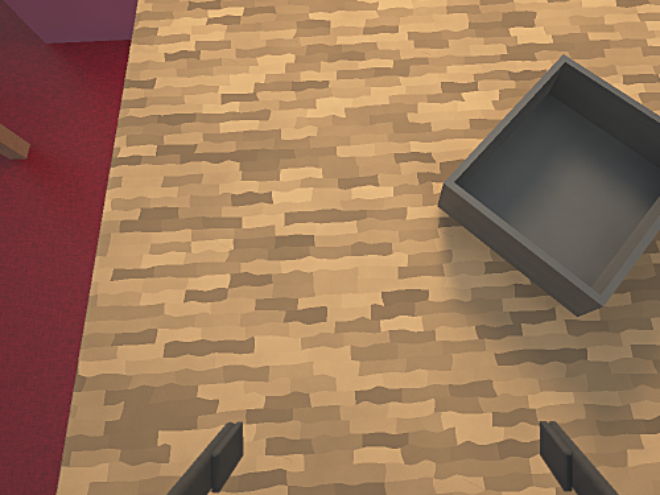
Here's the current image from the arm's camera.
<question>Need to know if the tray near (574,185) is further from the camera than the spot at (211,9). (yes/no)</question>
<answer>No</answer>
<question>Estimate the camera's range to the spot at (178,474). (in inches) Leave out the unit.</question>
<answer>13.7</answer>
<question>I want to know how far the spot at (213,366) is from the camera. (in inches) Leave out the unit.</question>
<answer>14.5</answer>
<question>Guess how far the spot at (545,197) is from the lens. (in inches) Leave out the unit.</question>
<answer>14.6</answer>
<question>Depth reading at the spot at (254,481) (inches)? Leave out the unit.</question>
<answer>13.4</answer>
<question>I want to know how far the tray near (574,185) is from the spot at (211,9). (in inches) Leave out the unit.</question>
<answer>15.8</answer>
<question>how far away is the spot at (482,199) from the camera in this shot
(in inches) Leave out the unit.</question>
<answer>14.9</answer>
<question>i need the depth for the spot at (333,416)
(in inches) Leave out the unit.</question>
<answer>13.6</answer>
